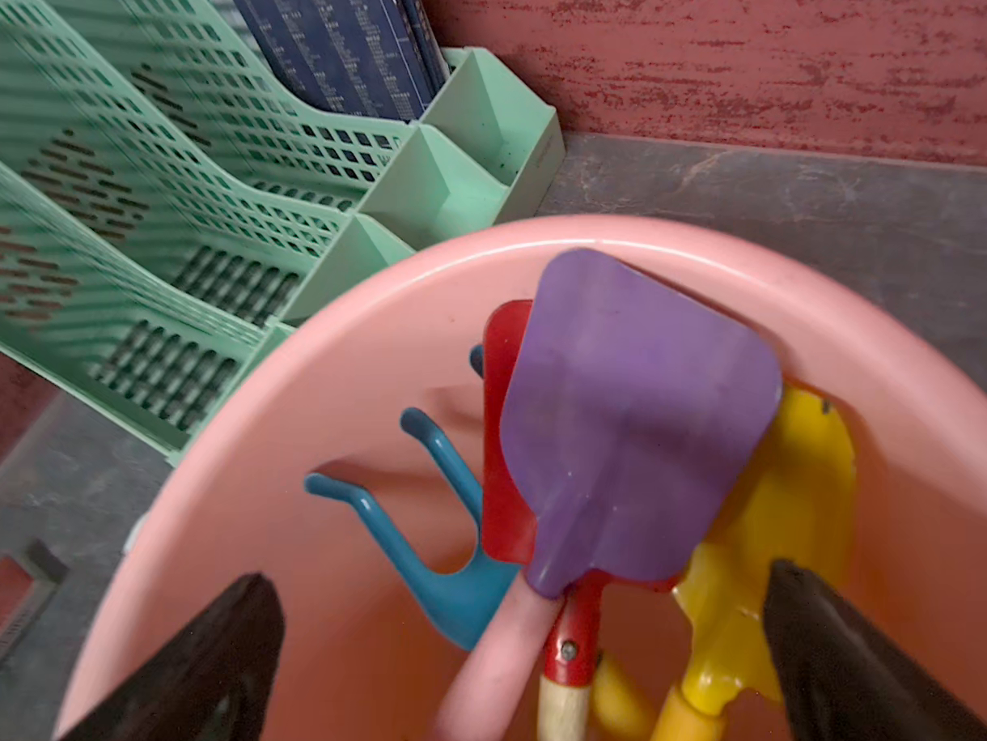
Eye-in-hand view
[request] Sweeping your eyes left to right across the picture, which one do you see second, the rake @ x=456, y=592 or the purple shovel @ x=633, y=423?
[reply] the purple shovel
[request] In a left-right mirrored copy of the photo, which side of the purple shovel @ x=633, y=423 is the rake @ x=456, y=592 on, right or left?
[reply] right
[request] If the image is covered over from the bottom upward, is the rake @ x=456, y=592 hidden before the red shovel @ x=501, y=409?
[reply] yes
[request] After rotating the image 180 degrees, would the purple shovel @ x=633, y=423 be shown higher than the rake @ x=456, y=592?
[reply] no
